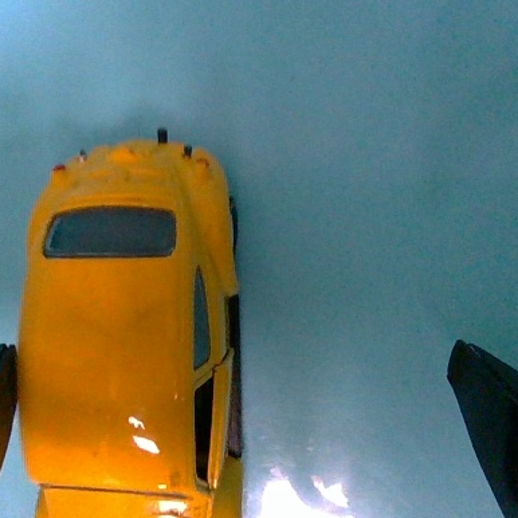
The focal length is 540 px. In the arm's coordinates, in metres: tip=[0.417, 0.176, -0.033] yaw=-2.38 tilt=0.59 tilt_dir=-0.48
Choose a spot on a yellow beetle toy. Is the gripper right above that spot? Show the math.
Yellow beetle toy: at (120, 363)
Spot straight below the gripper: (226, 348)
Error right in the image ~ -0.016 m
Error up in the image ~ 0.000 m
Image right, in the arm's axes = (cos(yaw), sin(yaw)) = (cos(-2.38), sin(-2.38)) = (-0.724, -0.690)
Image up, in the arm's axes = (-sin(yaw), cos(yaw)) = (0.690, -0.724)
Move = error right * image right + error up * image up = -0.016 * (-0.724, -0.690) + 0.000 * (0.690, -0.724) = (0.012, 0.011) m
Goal = tip + move = (0.417, 0.176) + (0.012, 0.011) = (0.429, 0.187) m
Distance to move = sqrt(0.012**2 + 0.011**2) = 0.016 m
Lined up (within 0.02 m)? 0.016 < 0.02, so yes
